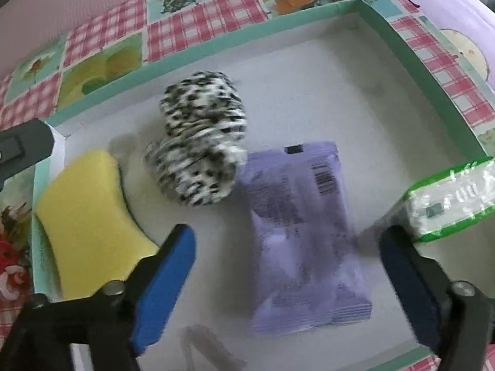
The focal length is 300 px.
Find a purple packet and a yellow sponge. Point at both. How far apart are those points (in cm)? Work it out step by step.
Purple packet: pixel (310, 283), depth ~ 13.3 cm
Yellow sponge: pixel (98, 244), depth ~ 14.0 cm
Gap in the image plane ~ 12.0 cm
Depth gap = 14.0 - 13.3 = 0.7 cm
Distance = sqrt(gap in the image plane**2 + depth gap**2) = sqrt(12.0**2 + 0.7**2) = 12.0 cm
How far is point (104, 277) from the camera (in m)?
0.131
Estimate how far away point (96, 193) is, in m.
0.155
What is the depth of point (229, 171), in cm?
14.9
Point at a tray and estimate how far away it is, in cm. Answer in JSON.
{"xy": [332, 72], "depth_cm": 21.4}
